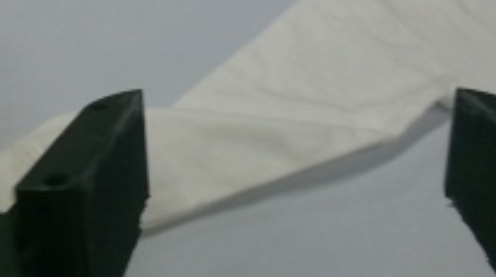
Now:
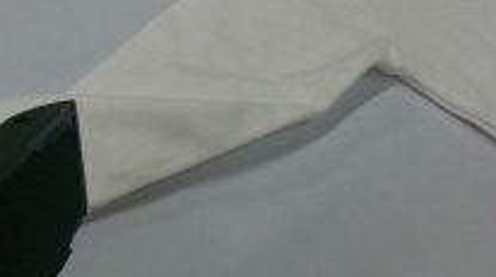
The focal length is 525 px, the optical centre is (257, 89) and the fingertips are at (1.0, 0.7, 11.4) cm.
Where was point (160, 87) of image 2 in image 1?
[252, 107]
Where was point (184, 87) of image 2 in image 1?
[273, 109]
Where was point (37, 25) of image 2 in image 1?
[139, 47]
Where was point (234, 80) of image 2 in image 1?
[316, 105]
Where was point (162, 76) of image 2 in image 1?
[252, 98]
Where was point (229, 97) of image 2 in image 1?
[313, 119]
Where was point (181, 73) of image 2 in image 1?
[269, 96]
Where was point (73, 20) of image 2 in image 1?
[170, 45]
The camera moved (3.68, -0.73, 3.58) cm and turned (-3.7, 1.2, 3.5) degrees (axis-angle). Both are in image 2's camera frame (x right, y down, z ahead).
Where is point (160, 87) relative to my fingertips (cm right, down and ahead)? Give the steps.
Same point in image 1: (252, 107)
Lens distortion: small
Without the rotation = (252, 107) rotated by (3.7, -1.2, -3.5) degrees = (241, 74)
Parallax in x = 241 - 160 = 81 px
Pixels from centre = 241 - 257 = -16 px
Depth = (focal length * move right - pixels from centre * move ahead) / parallax = (525 * 3.68 - (-16) * 3.58) / 81 = (1932 - (-57.28)) / 81 = 1989.28 / 81 = 24.6 cm
Right of the camera = (x - centre x) * depth / focal length = (160 - 257) * 24.6 / 525 = -4.5 cm
Down from the camera = (y - centre y) * depth / focal length = (87 - 89) * 24.6 / 525 = -0.1 cm
Offset = (right, down, depth) - fingertips = (-4.5, -0.1, 24.6) - (1.0, 0.7, 11.4) = (-5.5, -0.8, 13.2) cm
Is that point where the fingertips would close? no
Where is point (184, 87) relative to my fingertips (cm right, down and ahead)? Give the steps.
Same point in image 1: (273, 109)
Lens distortion: small
Without the rotation = (273, 109) rotated by (3.7, -1.2, -3.5) degrees = (262, 74)
Parallax in x = 262 - 184 = 78 px
Pixels from centre = 262 - 257 = 5 px
Depth = (focal length * move right - pixels from centre * move ahead) / parallax = (525 * 3.68 - 5 * 3.58) / 78 = (1932 - 17.9) / 78 = 1914.1 / 78 = 24.5 cm
Right of the camera = (x - centre x) * depth / focal length = (184 - 257) * 24.5 / 525 = -3.4 cm
Down from the camera = (y - centre y) * depth / focal length = (87 - 89) * 24.5 / 525 = -0.1 cm
Offset = (right, down, depth) - fingertips = (-3.4, -0.1, 24.5) - (1.0, 0.7, 11.4) = (-4.4, -0.8, 13.1) cm
Is that point where the fingertips would close? no
